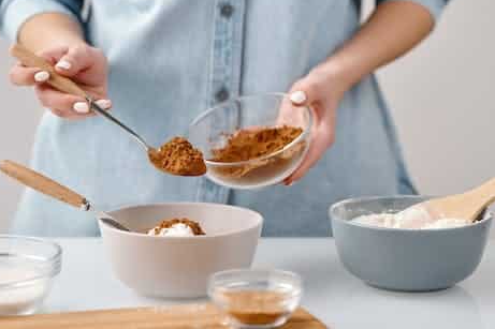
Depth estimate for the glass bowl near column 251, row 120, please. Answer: 139.0 centimeters
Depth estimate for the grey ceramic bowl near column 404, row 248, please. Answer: 120.4 centimeters
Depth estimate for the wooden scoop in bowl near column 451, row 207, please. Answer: 126.2 centimeters
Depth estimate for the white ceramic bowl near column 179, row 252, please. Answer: 118.2 centimeters
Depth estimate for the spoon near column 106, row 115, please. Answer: 128.5 centimeters
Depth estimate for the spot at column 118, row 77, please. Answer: 151.8 centimeters
